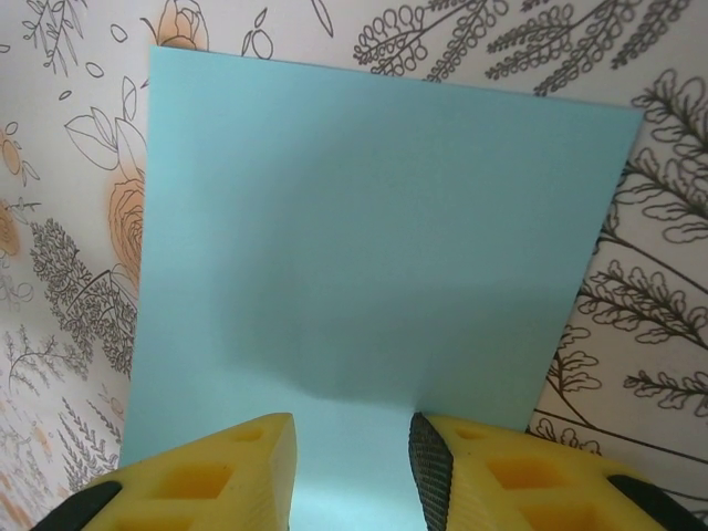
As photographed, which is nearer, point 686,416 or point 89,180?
point 686,416

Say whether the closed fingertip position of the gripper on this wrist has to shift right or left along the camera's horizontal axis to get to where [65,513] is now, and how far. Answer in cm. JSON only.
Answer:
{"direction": "left", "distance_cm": 3.9}

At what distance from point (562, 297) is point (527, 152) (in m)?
0.023

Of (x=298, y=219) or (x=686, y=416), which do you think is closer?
(x=686, y=416)

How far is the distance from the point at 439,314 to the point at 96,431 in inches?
7.68

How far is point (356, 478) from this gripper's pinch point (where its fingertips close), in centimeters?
2.3

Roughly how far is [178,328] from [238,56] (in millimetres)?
81

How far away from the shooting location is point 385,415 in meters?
0.095

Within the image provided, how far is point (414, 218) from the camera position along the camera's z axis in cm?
7.6

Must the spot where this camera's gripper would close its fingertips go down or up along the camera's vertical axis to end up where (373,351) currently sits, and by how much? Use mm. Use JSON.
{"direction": "up", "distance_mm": 18}

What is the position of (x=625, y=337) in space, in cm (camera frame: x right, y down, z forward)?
(4.0, 1.1, 6.4)

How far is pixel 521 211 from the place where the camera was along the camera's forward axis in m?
0.066

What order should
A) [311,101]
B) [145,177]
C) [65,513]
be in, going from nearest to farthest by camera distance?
[65,513] < [311,101] < [145,177]

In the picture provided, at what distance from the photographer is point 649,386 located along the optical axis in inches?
2.53

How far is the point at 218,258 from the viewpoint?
0.109 metres

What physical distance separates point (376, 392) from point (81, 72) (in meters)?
0.113

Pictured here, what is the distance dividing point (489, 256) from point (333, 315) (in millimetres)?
37

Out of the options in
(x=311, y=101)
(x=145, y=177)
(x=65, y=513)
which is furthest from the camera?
(x=145, y=177)

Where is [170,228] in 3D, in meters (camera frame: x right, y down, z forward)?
(-0.050, -0.010, 0.115)

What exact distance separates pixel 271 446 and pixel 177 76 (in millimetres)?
80

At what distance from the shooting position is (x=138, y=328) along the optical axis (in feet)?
0.470

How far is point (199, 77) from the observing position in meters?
0.092

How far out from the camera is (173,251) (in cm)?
11.8

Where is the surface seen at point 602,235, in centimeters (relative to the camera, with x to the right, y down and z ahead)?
(3.5, -0.4, 6.1)

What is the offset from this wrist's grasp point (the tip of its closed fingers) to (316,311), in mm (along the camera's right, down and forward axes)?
(-10, -25, 3)

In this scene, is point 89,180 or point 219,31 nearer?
point 219,31

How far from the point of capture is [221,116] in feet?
0.303
